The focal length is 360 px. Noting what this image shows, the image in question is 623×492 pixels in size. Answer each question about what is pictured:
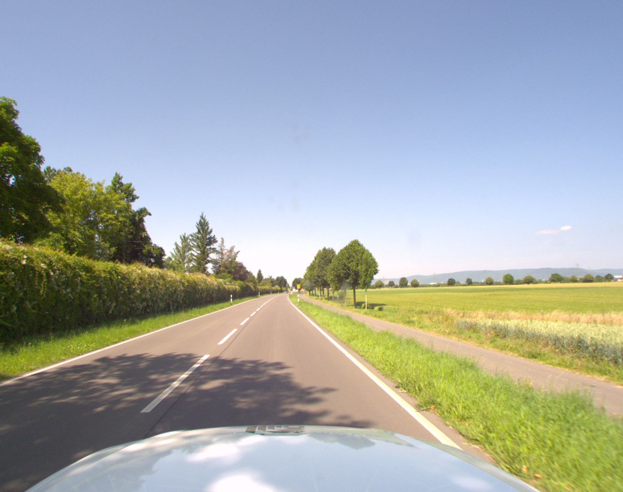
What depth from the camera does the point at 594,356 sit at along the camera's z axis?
1033 cm

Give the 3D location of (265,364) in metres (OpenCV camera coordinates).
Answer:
(-0.97, 2.40, 7.10)

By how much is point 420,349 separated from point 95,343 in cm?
905

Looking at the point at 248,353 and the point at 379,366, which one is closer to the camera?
the point at 379,366

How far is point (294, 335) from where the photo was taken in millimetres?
11997

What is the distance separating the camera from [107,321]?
1480cm

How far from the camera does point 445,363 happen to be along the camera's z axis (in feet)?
21.3

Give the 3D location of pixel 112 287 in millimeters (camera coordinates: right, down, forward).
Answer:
(-8941, 1811, 15101)

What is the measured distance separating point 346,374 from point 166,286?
19.1m

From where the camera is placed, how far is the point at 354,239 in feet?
157

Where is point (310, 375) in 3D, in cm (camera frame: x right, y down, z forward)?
(-5, 230, 629)

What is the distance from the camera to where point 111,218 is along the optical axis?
2516 cm

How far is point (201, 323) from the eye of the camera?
56.6 feet

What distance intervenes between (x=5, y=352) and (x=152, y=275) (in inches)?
500

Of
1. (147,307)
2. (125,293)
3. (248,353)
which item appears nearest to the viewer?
(248,353)

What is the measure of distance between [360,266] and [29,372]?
3648cm

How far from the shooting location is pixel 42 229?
50.9ft

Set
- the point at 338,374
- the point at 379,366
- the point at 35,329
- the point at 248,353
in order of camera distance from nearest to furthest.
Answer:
1. the point at 338,374
2. the point at 379,366
3. the point at 248,353
4. the point at 35,329

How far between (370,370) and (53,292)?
35.6ft

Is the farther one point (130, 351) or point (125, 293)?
point (125, 293)

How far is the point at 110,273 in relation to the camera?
613 inches

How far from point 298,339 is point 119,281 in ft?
33.3

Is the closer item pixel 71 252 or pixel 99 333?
pixel 99 333
